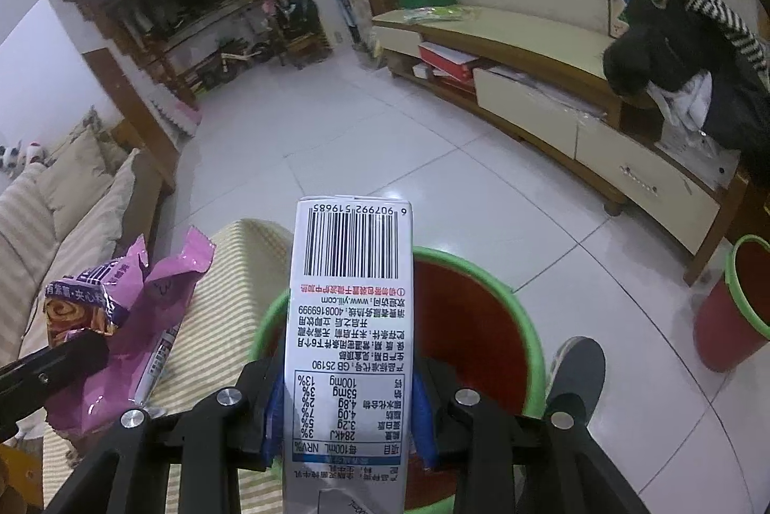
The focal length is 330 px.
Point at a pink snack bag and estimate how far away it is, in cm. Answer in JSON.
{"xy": [147, 301], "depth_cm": 13.5}
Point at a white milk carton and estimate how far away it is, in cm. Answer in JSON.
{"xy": [350, 320], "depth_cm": 9.1}
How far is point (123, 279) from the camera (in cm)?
13.0
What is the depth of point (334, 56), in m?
2.542
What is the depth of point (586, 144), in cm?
69.7
